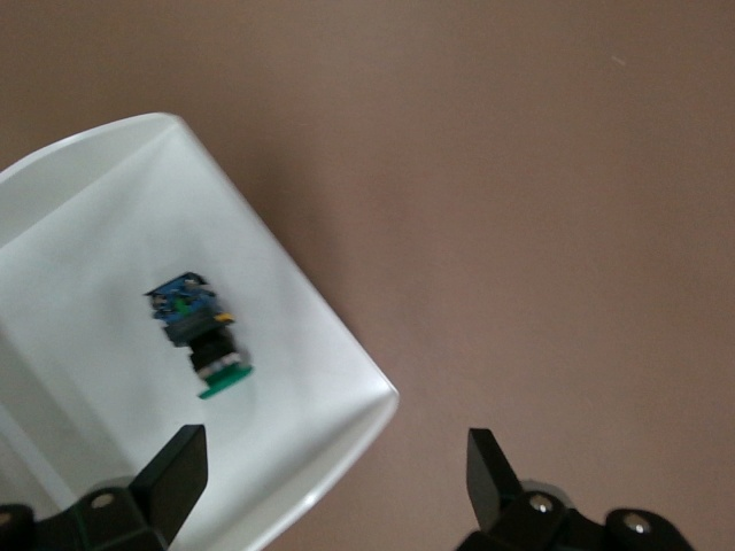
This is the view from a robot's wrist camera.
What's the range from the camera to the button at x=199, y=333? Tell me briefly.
It's about 32.1 cm away.
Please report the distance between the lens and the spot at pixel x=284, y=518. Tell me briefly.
It's roughly 27.3 cm from the lens.
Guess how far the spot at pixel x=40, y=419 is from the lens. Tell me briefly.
That's 31.3 cm.
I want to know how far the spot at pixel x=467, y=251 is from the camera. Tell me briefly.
40.4 cm or so.
